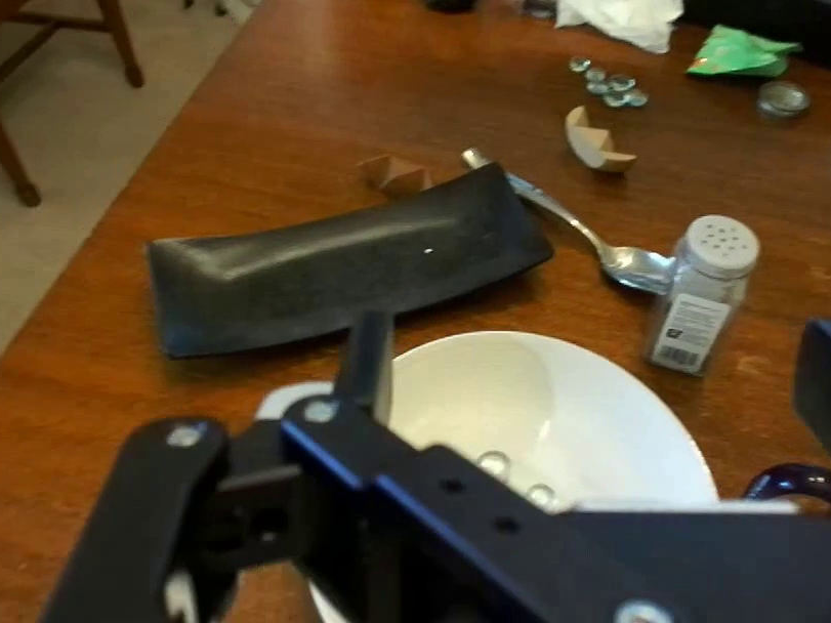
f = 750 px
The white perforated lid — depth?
Looks like 42.5 cm.
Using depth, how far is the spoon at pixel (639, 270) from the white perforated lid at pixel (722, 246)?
Estimated: 10.8 cm.
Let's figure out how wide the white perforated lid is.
Best guess: 4.1 cm.
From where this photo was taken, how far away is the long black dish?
Maybe 50.9 cm.
